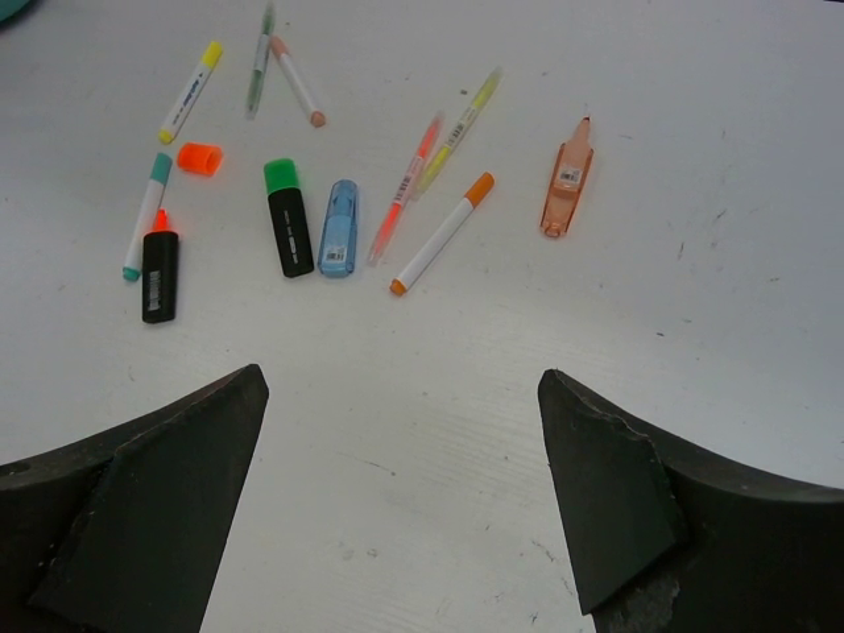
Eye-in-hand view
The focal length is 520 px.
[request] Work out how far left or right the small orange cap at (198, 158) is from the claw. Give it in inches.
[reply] My estimate is 7.4 inches left.
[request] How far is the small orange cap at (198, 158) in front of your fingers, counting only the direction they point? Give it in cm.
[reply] Approx. 30.7 centimeters.
